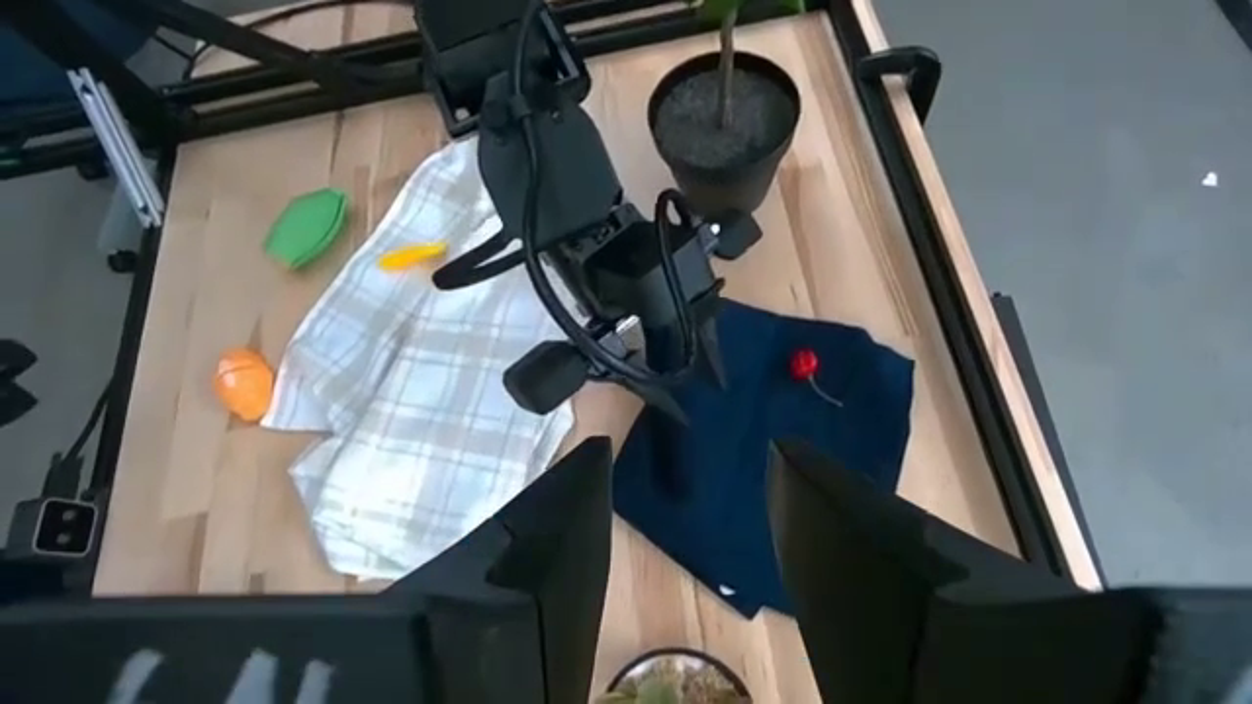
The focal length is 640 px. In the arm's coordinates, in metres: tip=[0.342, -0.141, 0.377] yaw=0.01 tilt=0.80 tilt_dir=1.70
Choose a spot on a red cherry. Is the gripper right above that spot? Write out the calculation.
Red cherry: pixel (806, 358)
Going straight down, the gripper lands at: (719, 602)
Gap right in the image: about 0.077 m
Gap up in the image: about 0.177 m
Image right, in the arm's axes = (cos(yaw), sin(yaw)) = (cos(0.01), sin(0.01)) = (1.000, 0.010)
Image up, in the arm's axes = (-sin(yaw), cos(yaw)) = (-0.010, 1.000)
Move = gap right * image right + gap up * image up = 0.077 * (1.000, 0.010) + 0.177 * (-0.010, 1.000) = (0.075, 0.178) m
Goal = tip + move = (0.342, -0.141) + (0.075, 0.178) = (0.417, 0.037) m
Distance to move = sqrt(0.075^2 + 0.178^2) = 0.193 m
Lined up (within 0.02 m)? 0.193 >= 0.02, so no
